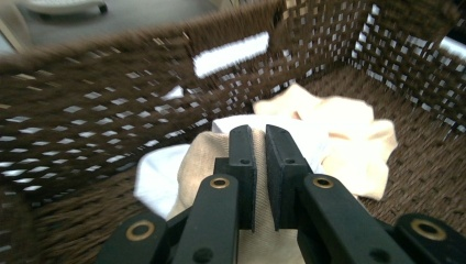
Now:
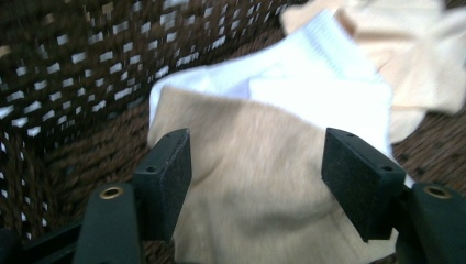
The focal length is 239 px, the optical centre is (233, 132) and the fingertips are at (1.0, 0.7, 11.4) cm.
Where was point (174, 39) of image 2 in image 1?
[164, 121]
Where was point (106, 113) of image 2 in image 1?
[96, 175]
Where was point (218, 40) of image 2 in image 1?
[199, 121]
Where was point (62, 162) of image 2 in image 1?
[50, 217]
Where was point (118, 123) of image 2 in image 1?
[106, 185]
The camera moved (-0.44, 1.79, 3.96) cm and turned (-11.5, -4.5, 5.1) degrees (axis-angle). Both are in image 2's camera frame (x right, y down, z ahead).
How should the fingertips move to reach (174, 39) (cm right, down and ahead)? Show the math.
Same point in image 1: (164, 121)
Lens distortion: small
With the camera's turn undone = (164, 121) rotated by (11.5, 4.5, -5.1) degrees = (180, 78)
Disparity in y = 78 - 39 = 39 px
Pixels from centre = 78 - 132 = -54 px
Depth = (focal length * move down - pixels from centre * move ahead) / disparity = (239 * 1.79 - (-54) * 3.96) / 39 = (427.81 - (-213.84)) / 39 = 641.65 / 39 = 16.5 cm
Right of the camera = (x - centre x) * depth / focal length = (174 - 233) * 16.5 / 239 = -4.1 cm
Down from the camera = (y - centre y) * depth / focal length = (39 - 132) * 16.5 / 239 = -6.4 cm
From the fingertips = (right, down, depth) - fingertips = (-4.1, -6.4, 16.5) - (1.0, 0.7, 11.4) = (-5.1, -7.1, 5.1) cm
Between the fingers? no
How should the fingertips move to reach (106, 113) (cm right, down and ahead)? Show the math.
Same point in image 1: (96, 175)
Lens distortion: small
With the camera's turn undone = (96, 175) rotated by (11.5, 4.5, -5.1) degrees = (124, 136)
Disparity in y = 136 - 113 = 23 px
Pixels from centre = 136 - 132 = 4 px
Depth = (focal length * move down - pixels from centre * move ahead) / disparity = (239 * 1.79 - 4 * 3.96) / 23 = (427.81 - 15.84) / 23 = 411.97 / 23 = 17.9 cm
Right of the camera = (x - centre x) * depth / focal length = (106 - 233) * 17.9 / 239 = -9.5 cm
Down from the camera = (y - centre y) * depth / focal length = (113 - 132) * 17.9 / 239 = -1.4 cm
From the fingertips = (right, down, depth) - fingertips = (-9.5, -1.4, 17.9) - (1.0, 0.7, 11.4) = (-10.5, -2.1, 6.5) cm
Between the fingers? no
